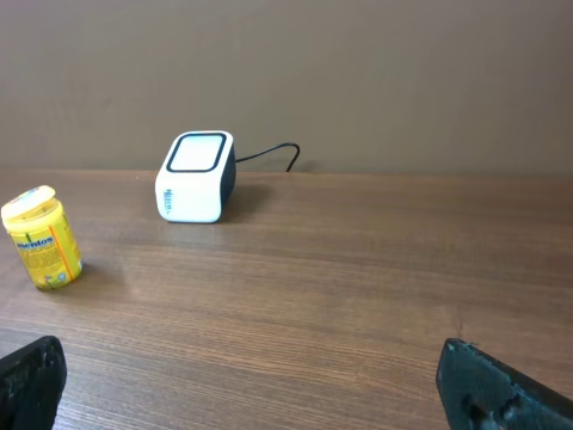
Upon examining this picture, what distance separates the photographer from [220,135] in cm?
54.7

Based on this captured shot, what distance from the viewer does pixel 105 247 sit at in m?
0.466

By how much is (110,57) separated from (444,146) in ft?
1.788

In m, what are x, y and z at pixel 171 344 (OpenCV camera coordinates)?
(-0.099, 0.111, 0.325)

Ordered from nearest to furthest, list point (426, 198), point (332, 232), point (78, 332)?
point (78, 332) → point (332, 232) → point (426, 198)

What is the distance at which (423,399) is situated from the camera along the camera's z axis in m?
0.276

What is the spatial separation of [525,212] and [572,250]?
0.269ft

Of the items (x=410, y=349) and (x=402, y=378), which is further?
(x=410, y=349)

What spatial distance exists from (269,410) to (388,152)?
444 millimetres

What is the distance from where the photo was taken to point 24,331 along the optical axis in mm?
343

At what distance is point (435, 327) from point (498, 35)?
0.392 metres

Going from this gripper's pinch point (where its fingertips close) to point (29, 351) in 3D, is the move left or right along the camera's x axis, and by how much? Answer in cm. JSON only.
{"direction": "left", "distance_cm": 4.6}

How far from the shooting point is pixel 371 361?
30.6cm

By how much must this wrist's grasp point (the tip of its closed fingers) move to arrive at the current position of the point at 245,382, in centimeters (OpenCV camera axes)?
(-2.3, 9.2, 19.6)

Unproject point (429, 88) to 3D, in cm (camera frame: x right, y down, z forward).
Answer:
(19.6, -17.5, 55.4)

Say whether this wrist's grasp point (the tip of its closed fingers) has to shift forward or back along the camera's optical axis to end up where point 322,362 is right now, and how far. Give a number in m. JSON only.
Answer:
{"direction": "forward", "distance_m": 0.211}

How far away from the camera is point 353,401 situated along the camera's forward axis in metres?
0.275

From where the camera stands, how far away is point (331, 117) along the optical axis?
0.597m

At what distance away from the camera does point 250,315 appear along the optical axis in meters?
0.354

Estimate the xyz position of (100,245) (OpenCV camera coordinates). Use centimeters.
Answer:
(-23.6, 3.9, 47.3)

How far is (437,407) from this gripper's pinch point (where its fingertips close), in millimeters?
229

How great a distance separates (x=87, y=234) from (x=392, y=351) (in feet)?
1.317

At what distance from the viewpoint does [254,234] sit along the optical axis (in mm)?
475

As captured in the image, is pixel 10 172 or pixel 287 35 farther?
pixel 10 172

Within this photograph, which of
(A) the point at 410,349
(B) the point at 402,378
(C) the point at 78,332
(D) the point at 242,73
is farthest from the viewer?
(D) the point at 242,73

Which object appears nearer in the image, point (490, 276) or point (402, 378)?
point (402, 378)

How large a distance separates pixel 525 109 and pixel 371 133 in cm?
20.0
